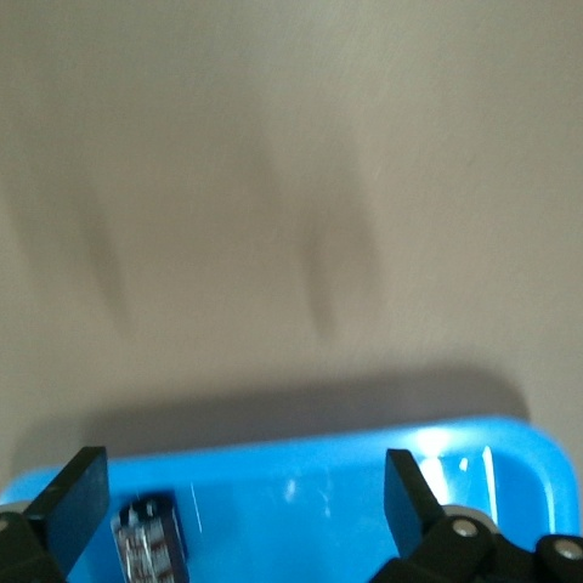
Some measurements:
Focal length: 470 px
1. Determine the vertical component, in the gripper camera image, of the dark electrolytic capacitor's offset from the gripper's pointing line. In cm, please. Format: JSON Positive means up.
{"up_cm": -5.4}
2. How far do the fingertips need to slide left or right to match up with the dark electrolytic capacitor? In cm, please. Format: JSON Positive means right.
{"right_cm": -5.2}
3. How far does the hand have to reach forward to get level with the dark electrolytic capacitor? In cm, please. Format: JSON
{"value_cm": 5.6}
